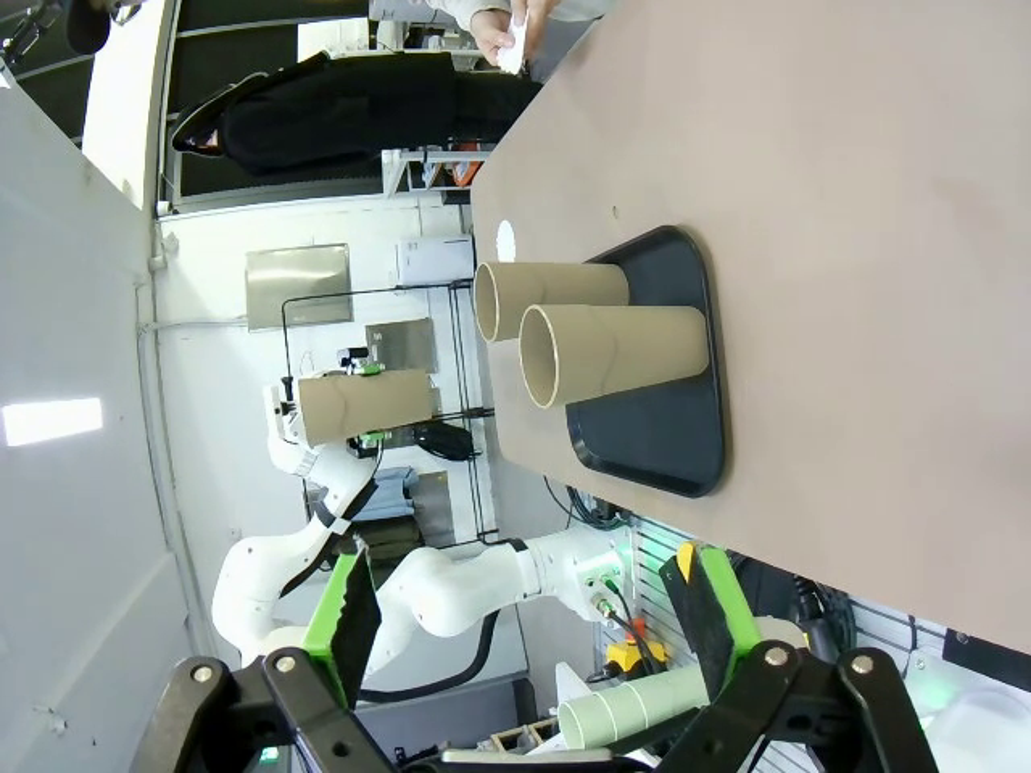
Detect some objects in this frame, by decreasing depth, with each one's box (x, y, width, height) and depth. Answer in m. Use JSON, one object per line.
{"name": "metal panel", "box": [411, 472, 43, 76], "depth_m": 4.405}
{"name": "metal panel", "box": [366, 317, 72, 57], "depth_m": 4.317}
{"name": "white box", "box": [396, 235, 79, 50], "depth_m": 4.260}
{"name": "metal panel", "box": [245, 245, 108, 87], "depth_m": 4.020}
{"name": "metal panel", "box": [168, 26, 130, 87], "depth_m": 3.837}
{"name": "white round sticker", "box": [496, 221, 20, 41], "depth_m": 1.008}
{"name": "light green cylinder", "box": [557, 667, 152, 83], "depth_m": 0.680}
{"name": "black tray", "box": [567, 225, 158, 273], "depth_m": 0.595}

